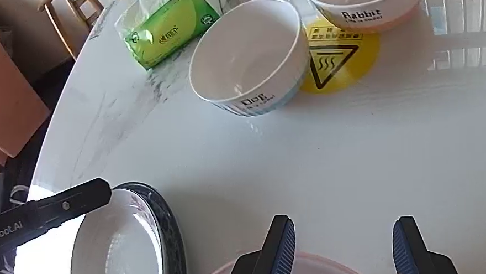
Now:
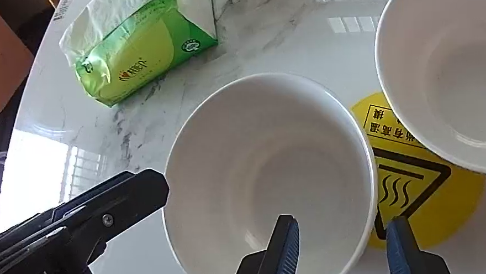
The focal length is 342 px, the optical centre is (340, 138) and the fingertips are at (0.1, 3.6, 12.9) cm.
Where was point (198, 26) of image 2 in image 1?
[212, 7]
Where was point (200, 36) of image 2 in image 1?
[212, 13]
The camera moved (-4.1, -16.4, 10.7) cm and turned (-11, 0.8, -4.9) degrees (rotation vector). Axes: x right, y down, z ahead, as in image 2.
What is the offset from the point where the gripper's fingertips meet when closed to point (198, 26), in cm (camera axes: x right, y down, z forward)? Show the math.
Same point in image 1: (212, 7)
Lens distortion: too large to triangulate
Depth by eye ~ 23.5 cm
Right of the camera ~ -10.9 cm
Down from the camera ~ -8.6 cm
Offset = (right, down, depth) - fingertips = (-10.9, -8.6, 23.5) - (0.1, 3.6, 12.9) = (-11.0, -12.2, 10.6) cm
Between the fingers? no
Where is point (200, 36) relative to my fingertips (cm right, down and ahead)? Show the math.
Same point in image 1: (212, 13)
Lens distortion: too large to triangulate
Depth by eye ~ 24.1 cm
Right of the camera ~ -10.9 cm
Down from the camera ~ -8.0 cm
Offset = (right, down, depth) - fingertips = (-10.9, -8.0, 24.1) - (0.1, 3.6, 12.9) = (-11.0, -11.6, 11.2) cm
Between the fingers? no
